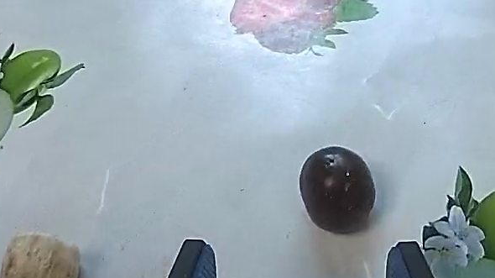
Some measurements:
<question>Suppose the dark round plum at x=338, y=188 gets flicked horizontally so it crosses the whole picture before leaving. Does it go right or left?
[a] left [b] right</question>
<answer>a</answer>
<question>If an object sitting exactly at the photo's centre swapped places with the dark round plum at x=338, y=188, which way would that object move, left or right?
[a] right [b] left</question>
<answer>a</answer>
